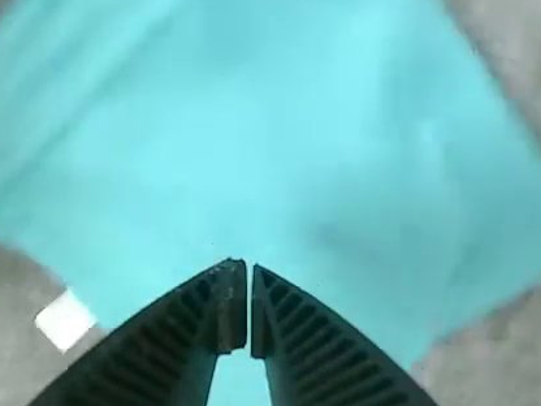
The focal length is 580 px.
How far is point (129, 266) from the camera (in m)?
0.202
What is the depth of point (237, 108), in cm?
18.5
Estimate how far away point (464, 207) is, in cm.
19.8
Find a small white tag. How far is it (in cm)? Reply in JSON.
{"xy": [65, 319], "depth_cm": 20.8}
